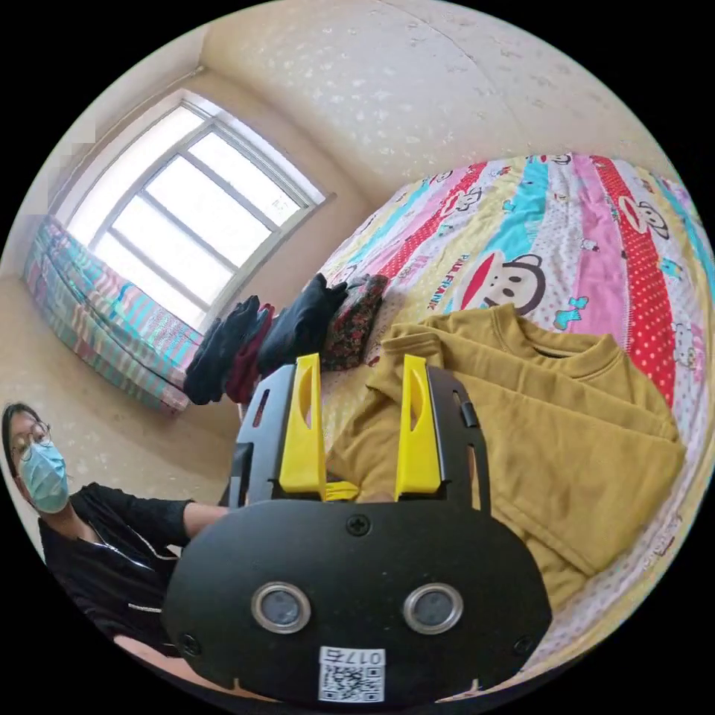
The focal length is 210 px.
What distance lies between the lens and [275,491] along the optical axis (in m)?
0.058

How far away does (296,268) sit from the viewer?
4.643 feet

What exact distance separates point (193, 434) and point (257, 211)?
1811 millimetres

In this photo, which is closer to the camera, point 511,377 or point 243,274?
point 511,377

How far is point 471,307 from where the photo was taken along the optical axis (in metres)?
0.336

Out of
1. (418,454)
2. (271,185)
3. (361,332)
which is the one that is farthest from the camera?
(271,185)

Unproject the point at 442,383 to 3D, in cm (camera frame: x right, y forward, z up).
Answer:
(4.1, 9.3, -0.9)

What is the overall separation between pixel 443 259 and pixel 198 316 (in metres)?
1.696

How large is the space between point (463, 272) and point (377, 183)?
4.891 feet

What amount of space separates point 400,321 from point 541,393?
308 mm

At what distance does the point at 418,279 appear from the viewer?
473 mm

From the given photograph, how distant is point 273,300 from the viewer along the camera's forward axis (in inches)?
55.64

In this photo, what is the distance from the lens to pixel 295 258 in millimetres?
1388

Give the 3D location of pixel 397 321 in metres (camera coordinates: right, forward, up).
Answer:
(0.094, 0.448, 0.094)

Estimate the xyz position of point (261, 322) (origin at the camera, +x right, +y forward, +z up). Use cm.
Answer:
(-32.1, 67.7, 14.6)

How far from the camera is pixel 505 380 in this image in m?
0.238

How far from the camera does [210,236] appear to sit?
3.927ft

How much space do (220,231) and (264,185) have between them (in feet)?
1.807

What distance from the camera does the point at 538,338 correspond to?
230 mm

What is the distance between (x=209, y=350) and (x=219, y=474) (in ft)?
3.973

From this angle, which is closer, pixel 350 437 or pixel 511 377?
pixel 511 377

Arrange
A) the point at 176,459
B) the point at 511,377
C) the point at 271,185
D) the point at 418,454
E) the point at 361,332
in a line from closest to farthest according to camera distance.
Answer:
the point at 418,454
the point at 511,377
the point at 361,332
the point at 176,459
the point at 271,185

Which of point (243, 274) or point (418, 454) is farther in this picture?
point (243, 274)
